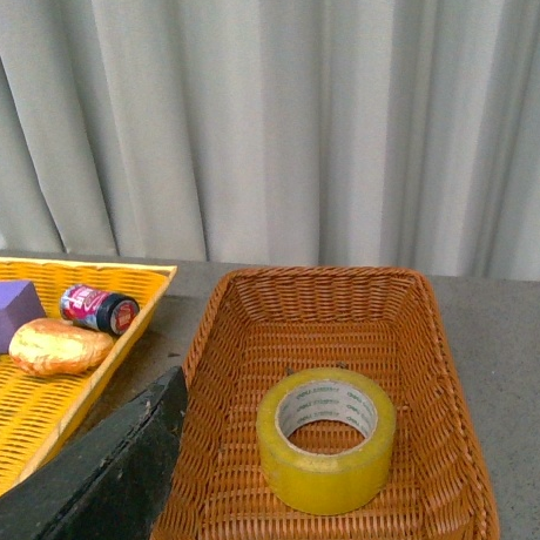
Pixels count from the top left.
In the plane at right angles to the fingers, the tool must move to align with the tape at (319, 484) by 17 millimeters left and 227 millimeters down.
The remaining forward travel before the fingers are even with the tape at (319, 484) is 136 millimeters.
